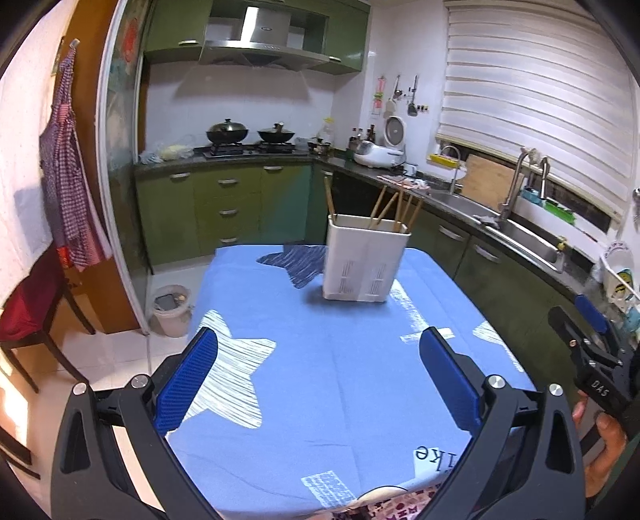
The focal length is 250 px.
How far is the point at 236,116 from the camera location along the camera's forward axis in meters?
1.75

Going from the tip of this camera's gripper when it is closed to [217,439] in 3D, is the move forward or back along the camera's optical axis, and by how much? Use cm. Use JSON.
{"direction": "forward", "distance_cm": 9.4}

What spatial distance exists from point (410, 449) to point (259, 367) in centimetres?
24.4

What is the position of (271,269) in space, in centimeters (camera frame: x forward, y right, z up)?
(56.1, -10.8, -1.6)

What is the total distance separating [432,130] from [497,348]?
157.3cm

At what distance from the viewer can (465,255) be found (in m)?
0.88

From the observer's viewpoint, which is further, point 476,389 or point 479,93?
point 479,93

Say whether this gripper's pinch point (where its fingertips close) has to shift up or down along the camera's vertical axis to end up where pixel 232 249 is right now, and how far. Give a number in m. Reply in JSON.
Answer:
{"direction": "up", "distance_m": 0.067}

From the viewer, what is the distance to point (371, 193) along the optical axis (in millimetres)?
1297

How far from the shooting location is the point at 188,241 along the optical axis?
5.242ft

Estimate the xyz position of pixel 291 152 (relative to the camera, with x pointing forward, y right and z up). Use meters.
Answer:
(1.828, -0.215, 0.874)

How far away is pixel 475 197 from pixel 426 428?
135.9 cm

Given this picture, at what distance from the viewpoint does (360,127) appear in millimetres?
1877

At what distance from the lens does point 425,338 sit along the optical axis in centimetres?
10.3

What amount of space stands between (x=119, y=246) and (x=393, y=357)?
116.7cm

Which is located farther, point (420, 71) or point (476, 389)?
point (420, 71)

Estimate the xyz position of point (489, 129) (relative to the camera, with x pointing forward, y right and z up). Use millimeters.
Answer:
(1097, 1073, 834)

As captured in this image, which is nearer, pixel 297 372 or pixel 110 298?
pixel 297 372

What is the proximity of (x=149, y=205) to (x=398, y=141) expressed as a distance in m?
1.79

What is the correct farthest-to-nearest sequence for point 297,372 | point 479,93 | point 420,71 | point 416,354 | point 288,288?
point 420,71
point 479,93
point 288,288
point 416,354
point 297,372

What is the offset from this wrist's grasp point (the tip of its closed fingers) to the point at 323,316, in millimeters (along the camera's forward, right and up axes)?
(315, 10, -66)

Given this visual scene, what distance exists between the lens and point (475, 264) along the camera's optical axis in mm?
836

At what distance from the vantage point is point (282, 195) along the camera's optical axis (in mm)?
1785

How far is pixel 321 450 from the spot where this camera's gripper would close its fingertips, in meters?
0.22

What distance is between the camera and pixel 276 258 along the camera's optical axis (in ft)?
1.98

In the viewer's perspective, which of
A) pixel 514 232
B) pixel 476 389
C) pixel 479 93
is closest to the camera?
pixel 476 389

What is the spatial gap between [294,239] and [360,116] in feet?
4.01
